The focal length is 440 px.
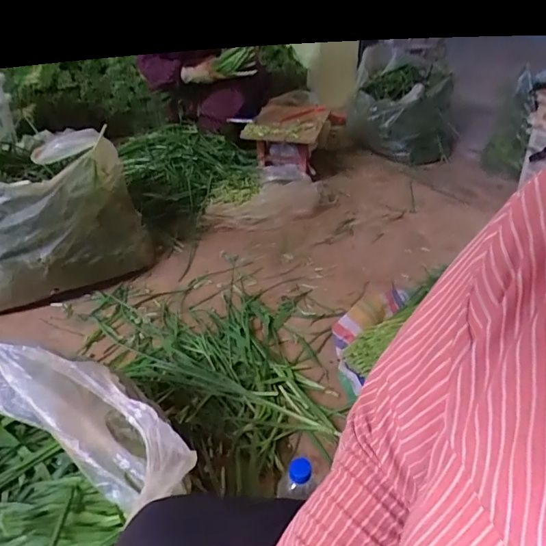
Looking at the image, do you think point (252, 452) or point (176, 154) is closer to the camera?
point (252, 452)

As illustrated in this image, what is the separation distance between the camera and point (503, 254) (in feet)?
0.697

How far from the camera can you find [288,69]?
5.937 ft

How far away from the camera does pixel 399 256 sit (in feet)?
4.667

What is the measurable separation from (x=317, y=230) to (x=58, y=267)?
0.811 meters

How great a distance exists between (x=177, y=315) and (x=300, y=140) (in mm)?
709

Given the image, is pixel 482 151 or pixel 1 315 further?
pixel 482 151

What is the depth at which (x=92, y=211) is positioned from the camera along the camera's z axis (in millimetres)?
1076

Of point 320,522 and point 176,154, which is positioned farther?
point 176,154

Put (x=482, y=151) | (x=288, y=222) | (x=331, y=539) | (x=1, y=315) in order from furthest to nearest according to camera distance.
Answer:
(x=482, y=151)
(x=288, y=222)
(x=1, y=315)
(x=331, y=539)

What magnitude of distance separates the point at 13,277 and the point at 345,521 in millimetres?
1123

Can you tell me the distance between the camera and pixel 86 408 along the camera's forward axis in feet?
2.120

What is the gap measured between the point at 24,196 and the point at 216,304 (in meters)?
0.568

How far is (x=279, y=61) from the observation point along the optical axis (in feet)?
5.317

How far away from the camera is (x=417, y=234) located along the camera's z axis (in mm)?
1502

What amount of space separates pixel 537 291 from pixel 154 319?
1.150 metres

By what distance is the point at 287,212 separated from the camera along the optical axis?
1556 mm

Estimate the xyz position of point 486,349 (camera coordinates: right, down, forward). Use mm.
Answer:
(101, 36, 209)

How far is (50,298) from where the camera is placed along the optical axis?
4.170ft

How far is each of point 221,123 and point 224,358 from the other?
0.853 metres

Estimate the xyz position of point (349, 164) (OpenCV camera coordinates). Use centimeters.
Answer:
(30.6, -43.5, 177.5)

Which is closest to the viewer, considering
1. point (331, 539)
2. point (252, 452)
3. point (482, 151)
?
point (331, 539)

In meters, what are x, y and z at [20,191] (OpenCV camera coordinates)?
(-0.580, -0.188, 1.019)
